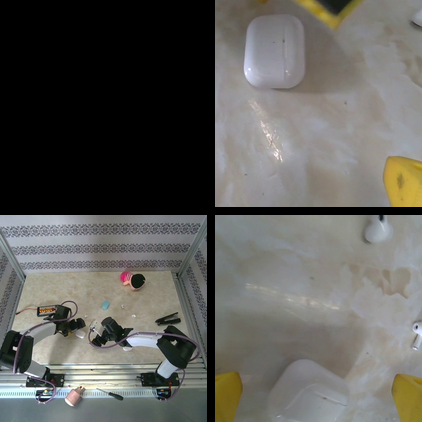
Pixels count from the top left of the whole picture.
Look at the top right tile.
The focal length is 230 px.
<question>If I'm the end effector, what's the offset to the white charging case located at (274,50) from my fingertips, in cm? Just the number. Use signs: + is right and down and forward.</question>
<answer>[-0.8, -2.4, +8.7]</answer>
